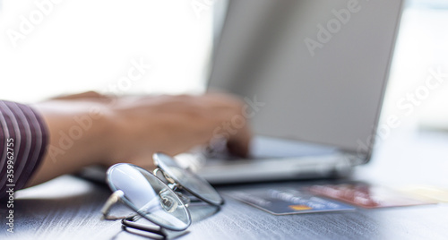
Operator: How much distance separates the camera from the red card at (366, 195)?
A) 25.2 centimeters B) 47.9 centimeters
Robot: B
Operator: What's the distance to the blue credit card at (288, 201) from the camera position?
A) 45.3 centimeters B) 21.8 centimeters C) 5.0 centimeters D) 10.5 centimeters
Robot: A
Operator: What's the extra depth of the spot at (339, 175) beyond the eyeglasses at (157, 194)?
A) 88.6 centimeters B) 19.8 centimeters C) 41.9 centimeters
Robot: B
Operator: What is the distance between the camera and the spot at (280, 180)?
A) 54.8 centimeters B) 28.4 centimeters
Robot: A
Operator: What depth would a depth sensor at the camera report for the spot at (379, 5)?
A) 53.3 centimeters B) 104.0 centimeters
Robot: A
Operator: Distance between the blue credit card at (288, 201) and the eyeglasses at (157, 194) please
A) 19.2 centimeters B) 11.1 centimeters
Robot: B
